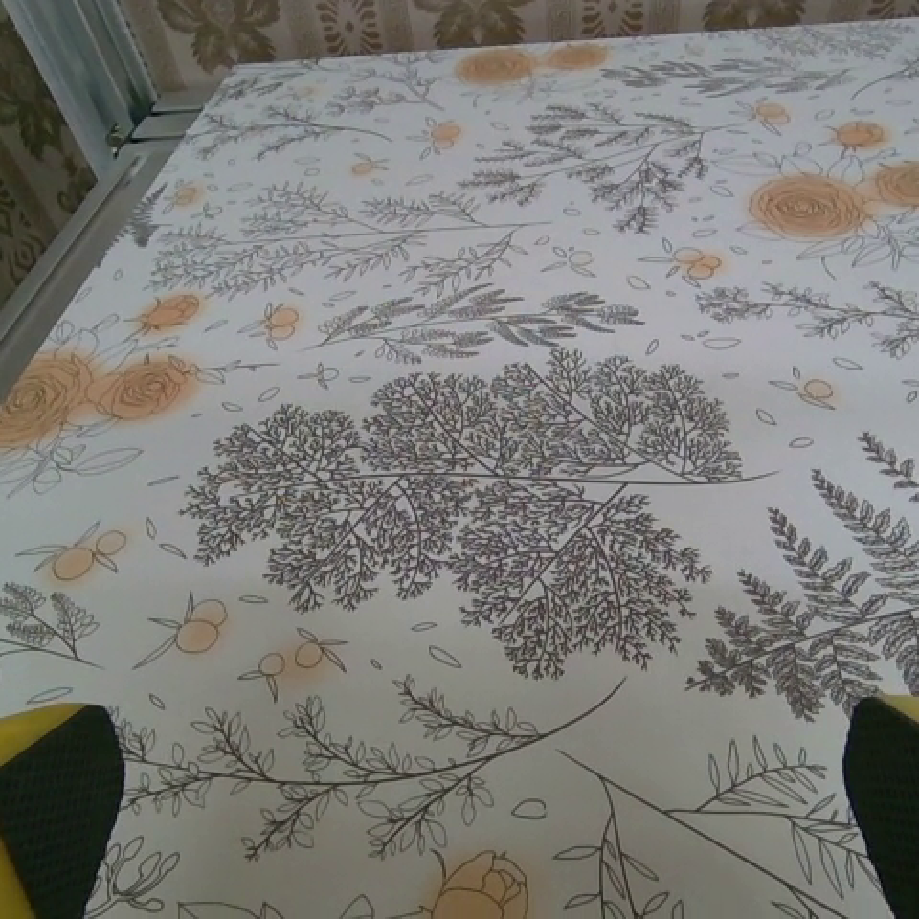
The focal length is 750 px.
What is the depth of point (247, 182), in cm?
32.9
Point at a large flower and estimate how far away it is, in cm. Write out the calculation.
Location: (797, 205)
Edges: (751, 206), (866, 206)
Span in pixels = 866 − 751 = 115 px
Physical span ≈ 4.0 cm
Depth = focal length × physical span / span in pixels = 750 × 4.0 / 115 = 26.1 cm
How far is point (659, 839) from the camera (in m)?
0.147
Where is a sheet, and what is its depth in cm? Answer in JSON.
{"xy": [529, 425], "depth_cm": 22.0}
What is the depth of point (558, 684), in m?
0.170
